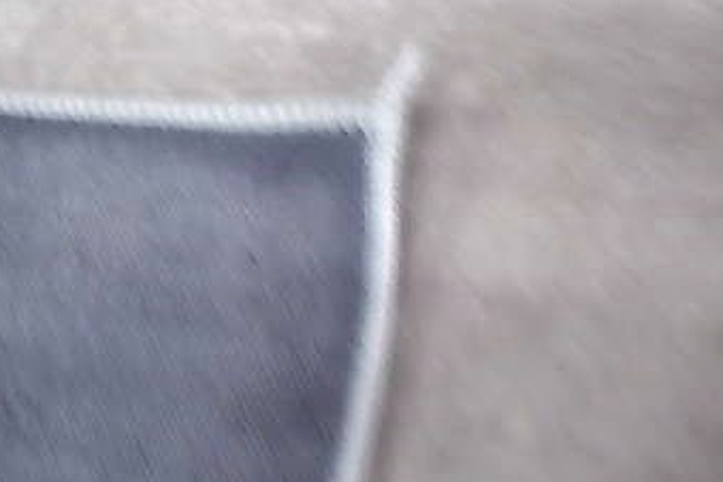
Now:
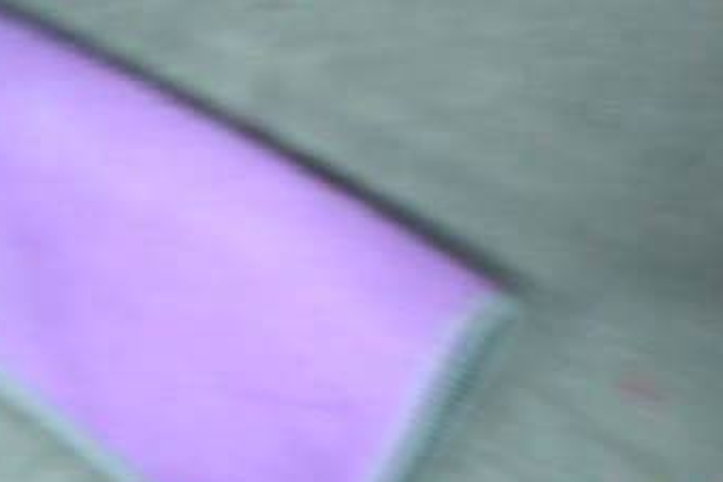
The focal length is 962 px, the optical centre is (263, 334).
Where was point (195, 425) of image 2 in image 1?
out of view
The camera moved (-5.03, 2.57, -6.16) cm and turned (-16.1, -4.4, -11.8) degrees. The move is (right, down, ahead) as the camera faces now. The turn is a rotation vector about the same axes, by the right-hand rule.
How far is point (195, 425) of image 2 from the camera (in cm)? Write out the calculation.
Same point in image 1: out of view, so can't triangulate
Depth ≈ 30.6 cm
